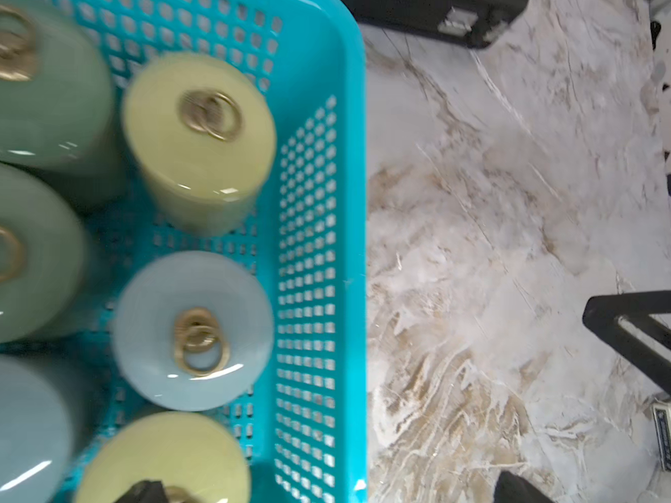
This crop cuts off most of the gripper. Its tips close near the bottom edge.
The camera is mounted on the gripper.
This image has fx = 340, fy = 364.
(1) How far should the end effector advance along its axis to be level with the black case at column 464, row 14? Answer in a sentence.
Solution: For the fingertips to be even with the black case, the arm must advance 13.9 inches.
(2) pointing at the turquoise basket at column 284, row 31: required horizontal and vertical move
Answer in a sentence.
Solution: The sideways and vertical offset from the gripper's axis to the turquoise basket is 1.1 inches to the left and 5.1 inches up.
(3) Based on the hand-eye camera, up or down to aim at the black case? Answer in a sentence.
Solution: In the wrist camera frame, the gripper points at the black case by going up.
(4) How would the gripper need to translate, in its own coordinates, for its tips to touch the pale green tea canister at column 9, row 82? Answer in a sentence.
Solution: From the current fingertip position, the pale green tea canister at column 9, row 82 is reached by moving 5.7 inches to the left, 4.0 inches up and 4.6 inches forward.
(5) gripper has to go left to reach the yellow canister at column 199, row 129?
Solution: Yes
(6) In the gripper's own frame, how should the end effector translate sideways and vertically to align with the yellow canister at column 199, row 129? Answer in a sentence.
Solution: To center the yellow canister at column 199, row 129 on the tool axis, the gripper moves 2.7 inches to the left and 3.2 inches up.
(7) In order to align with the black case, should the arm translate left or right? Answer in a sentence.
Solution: The black case lies to the gripper's right.
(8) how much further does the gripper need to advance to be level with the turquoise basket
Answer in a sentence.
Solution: Looking down the gripper's axis, the fingertips are behind the turquoise basket by 7.6 inches.
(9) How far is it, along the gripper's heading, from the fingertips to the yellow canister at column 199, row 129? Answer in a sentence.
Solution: The axial distance from the jaws to the yellow canister at column 199, row 129 is 5.2 inches.
